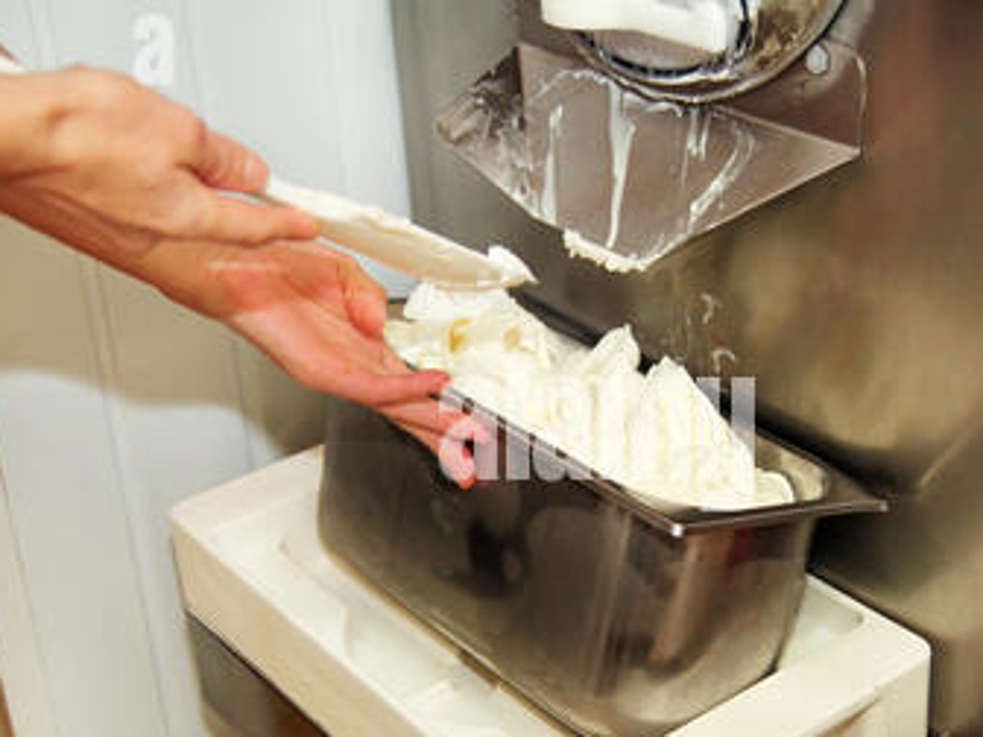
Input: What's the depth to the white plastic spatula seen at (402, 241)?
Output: Roughly 125.2 centimeters.
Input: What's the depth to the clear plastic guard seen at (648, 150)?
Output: Roughly 137.0 centimeters.
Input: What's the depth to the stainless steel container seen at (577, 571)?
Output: Roughly 126.7 centimeters.
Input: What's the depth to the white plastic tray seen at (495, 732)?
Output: Roughly 130.3 centimeters.
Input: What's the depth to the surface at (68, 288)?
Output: Roughly 149.0 centimeters.
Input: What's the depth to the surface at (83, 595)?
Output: Roughly 159.0 centimeters.
